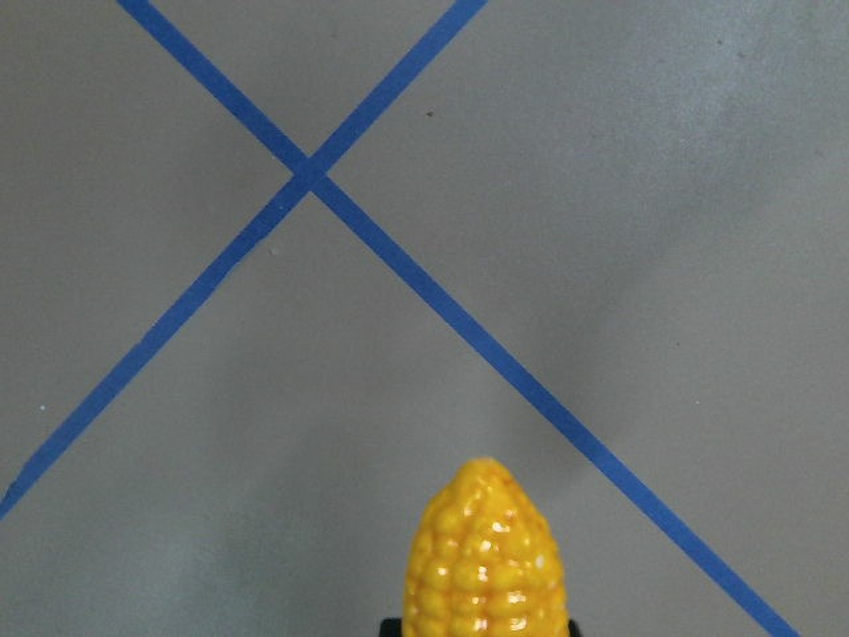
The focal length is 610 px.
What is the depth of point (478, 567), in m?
0.147
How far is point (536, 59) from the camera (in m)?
0.270
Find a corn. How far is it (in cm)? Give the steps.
Pixel: (484, 569)
Edges: (411, 547), (556, 547)
Size in pixels = 556 − 411 = 145 px
Physical size ≈ 3.7 cm
Depth = focal length × physical size ÷ size in pixels = 610 × 3.7 ÷ 145 = 15.6 cm
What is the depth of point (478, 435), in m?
0.293
